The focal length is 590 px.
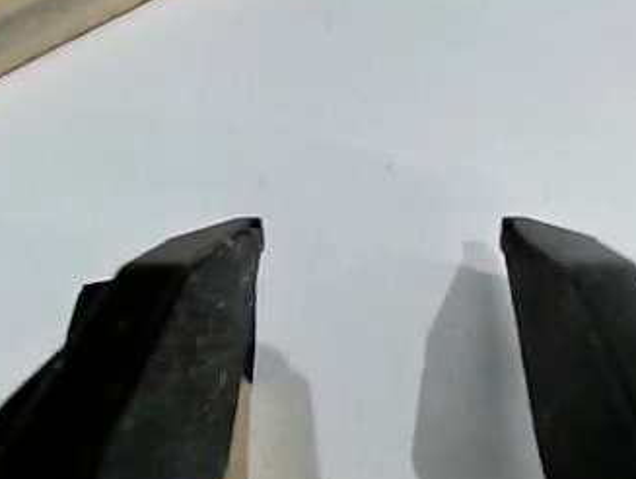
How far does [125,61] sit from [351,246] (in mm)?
79

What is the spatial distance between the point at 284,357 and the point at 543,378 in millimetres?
53

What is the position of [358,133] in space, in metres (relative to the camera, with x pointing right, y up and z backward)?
(0.009, 0.024, -0.133)

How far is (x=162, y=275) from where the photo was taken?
76 millimetres

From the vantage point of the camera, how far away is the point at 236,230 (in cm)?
9.3

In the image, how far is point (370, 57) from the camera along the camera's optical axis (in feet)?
0.463

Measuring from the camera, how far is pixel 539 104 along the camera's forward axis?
127mm

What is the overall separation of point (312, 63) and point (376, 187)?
0.039 meters

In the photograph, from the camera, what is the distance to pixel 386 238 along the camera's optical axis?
12.2 cm

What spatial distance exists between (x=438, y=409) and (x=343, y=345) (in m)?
0.021

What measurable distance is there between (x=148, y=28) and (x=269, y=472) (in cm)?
11.4

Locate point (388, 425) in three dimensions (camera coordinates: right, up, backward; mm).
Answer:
(13, -33, -107)

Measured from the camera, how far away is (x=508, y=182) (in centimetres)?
12.1

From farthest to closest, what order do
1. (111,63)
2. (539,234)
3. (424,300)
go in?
(111,63)
(424,300)
(539,234)

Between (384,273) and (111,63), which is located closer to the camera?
(384,273)

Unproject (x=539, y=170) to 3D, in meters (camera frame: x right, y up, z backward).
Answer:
(0.048, 0.015, -0.121)

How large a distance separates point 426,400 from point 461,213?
38 mm

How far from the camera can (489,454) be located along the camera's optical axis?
0.333 feet

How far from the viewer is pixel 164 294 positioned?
0.074m

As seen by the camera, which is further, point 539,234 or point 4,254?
point 4,254

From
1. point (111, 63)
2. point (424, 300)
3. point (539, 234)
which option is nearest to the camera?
point (539, 234)

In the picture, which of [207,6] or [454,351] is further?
[207,6]

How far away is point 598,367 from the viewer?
6.1cm
